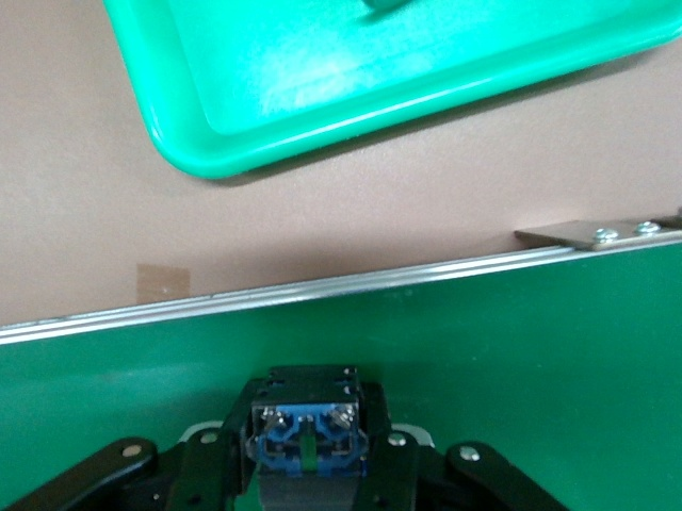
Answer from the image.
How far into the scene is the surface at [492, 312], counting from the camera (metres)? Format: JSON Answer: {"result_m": 0.144}
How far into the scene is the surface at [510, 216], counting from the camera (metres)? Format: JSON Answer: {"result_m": 0.208}
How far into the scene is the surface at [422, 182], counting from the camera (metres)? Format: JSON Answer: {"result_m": 0.207}
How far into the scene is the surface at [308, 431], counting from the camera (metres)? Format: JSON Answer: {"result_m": 0.126}
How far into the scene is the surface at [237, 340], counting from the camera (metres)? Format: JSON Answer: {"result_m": 0.150}
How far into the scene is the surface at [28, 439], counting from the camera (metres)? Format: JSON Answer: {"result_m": 0.160}
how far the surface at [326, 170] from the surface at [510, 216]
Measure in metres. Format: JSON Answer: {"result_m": 0.096}
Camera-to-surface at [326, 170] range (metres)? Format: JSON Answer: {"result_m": 0.209}
